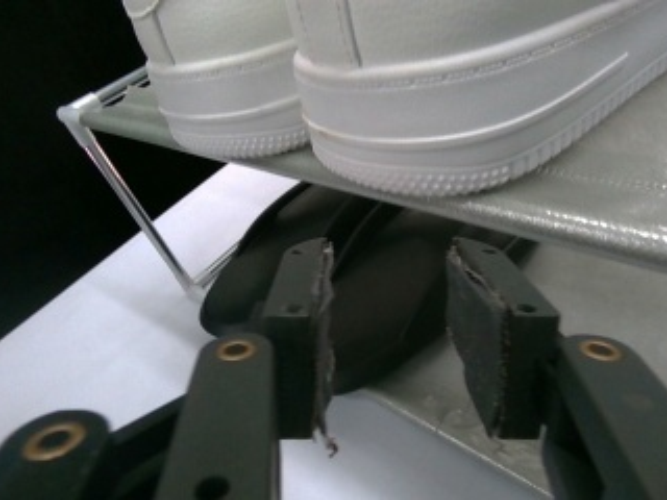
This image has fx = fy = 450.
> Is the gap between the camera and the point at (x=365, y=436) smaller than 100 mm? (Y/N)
N
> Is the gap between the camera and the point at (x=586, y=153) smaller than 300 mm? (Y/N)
Y
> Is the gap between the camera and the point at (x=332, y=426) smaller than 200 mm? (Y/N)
N
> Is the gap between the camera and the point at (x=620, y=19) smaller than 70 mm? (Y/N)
N
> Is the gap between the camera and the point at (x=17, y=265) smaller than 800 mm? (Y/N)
N
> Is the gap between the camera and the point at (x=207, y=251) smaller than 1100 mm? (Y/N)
Y
